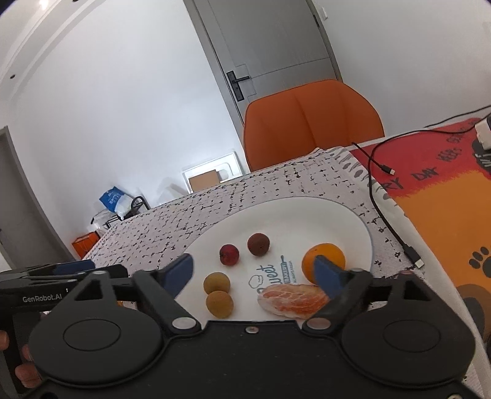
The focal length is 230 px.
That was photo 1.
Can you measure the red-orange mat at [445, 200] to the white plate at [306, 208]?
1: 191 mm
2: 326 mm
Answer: 1: 191 mm
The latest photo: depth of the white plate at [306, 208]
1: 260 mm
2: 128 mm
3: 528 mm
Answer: 1: 260 mm
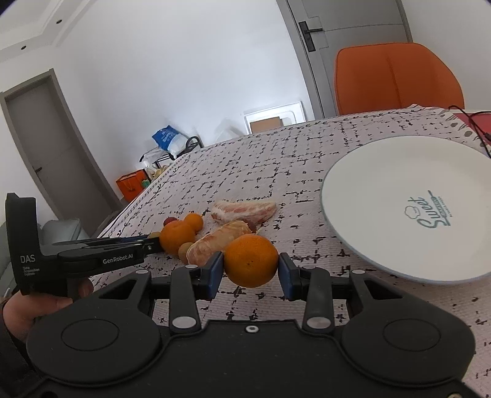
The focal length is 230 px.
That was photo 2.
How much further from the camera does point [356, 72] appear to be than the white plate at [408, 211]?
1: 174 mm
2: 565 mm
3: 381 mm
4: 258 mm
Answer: 3: 381 mm
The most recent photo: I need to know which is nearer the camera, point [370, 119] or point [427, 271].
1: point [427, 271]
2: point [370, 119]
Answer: 1: point [427, 271]
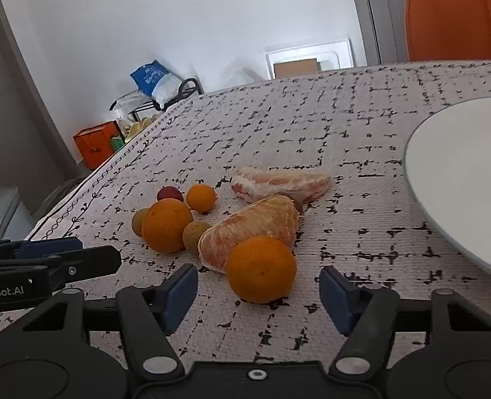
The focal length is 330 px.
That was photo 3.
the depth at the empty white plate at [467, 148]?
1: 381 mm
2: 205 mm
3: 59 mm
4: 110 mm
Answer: 2: 205 mm
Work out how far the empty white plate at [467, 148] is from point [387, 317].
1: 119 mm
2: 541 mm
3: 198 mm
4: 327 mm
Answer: 3: 198 mm
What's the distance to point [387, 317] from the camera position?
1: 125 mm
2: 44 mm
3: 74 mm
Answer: 3: 74 mm
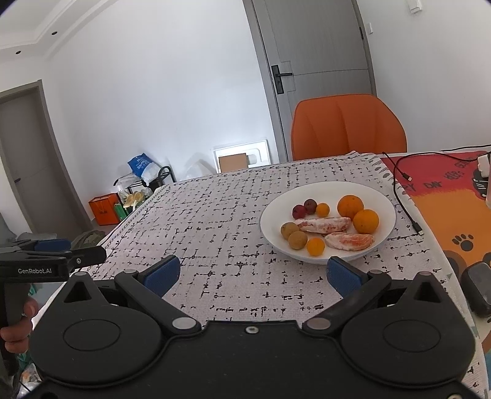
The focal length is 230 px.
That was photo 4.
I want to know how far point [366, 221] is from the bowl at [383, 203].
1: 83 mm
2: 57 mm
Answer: 2: 57 mm
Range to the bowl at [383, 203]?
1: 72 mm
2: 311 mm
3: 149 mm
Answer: 2: 311 mm
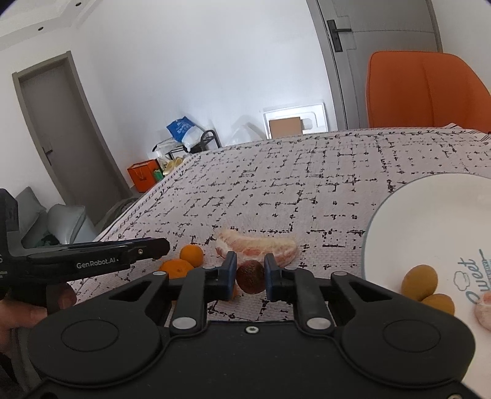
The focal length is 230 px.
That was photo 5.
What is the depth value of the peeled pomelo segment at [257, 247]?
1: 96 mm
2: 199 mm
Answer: 2: 199 mm
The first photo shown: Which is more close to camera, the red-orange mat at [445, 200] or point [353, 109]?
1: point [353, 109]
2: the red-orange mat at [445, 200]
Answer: 2: the red-orange mat at [445, 200]
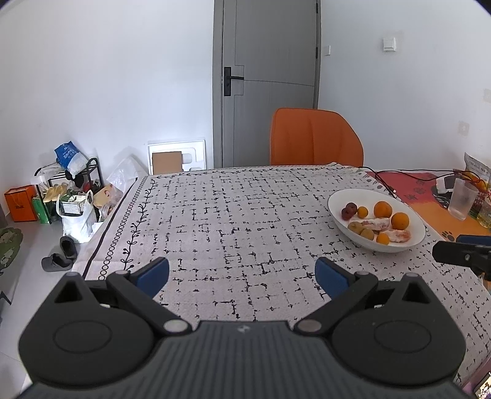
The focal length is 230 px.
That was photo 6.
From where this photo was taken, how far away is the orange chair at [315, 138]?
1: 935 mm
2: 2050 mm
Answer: 1: 935 mm
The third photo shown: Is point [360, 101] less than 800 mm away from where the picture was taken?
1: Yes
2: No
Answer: 1: Yes
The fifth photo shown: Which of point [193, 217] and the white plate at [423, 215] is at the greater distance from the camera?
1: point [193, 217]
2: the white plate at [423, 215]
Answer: 1: point [193, 217]
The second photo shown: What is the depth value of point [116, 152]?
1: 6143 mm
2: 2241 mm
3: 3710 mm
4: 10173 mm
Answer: 2: 2241 mm
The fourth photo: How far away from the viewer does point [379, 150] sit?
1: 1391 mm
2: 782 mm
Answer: 2: 782 mm
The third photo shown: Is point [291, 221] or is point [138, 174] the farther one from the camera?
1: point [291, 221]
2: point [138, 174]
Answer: 2: point [138, 174]
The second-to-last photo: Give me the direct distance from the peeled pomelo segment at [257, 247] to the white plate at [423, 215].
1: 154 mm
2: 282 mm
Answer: 1: 154 mm
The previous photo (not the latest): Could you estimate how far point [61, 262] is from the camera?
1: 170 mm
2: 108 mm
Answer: 2: 108 mm
